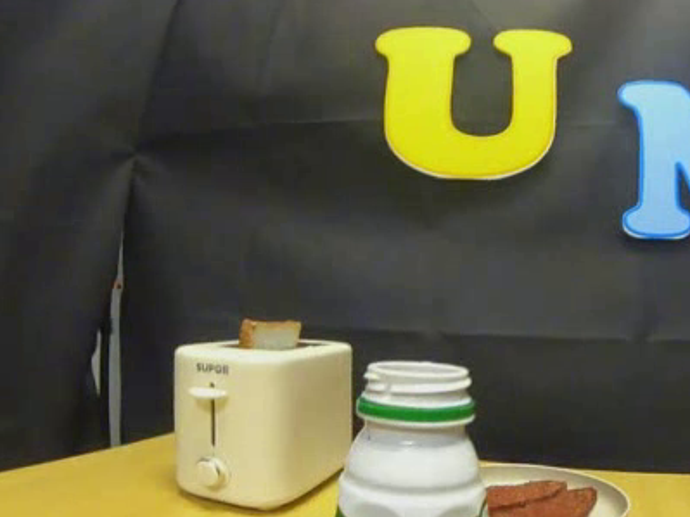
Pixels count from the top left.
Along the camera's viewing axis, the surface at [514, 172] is 83.1 cm out.
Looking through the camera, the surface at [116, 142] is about 91.4 cm away.
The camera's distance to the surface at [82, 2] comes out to 81.5 cm.
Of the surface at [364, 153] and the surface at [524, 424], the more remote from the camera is the surface at [364, 153].
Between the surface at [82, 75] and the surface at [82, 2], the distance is 16.1 cm.
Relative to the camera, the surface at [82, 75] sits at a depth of 83.7 cm.
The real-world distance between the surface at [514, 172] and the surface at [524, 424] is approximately 43.5 cm.
